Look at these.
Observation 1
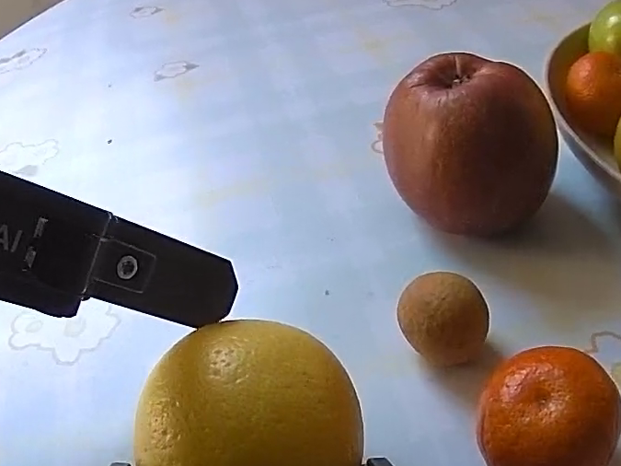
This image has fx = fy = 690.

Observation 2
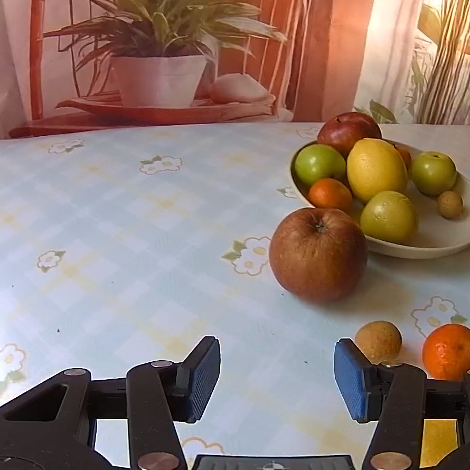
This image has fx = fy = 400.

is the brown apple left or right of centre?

right

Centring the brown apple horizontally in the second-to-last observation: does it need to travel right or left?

left

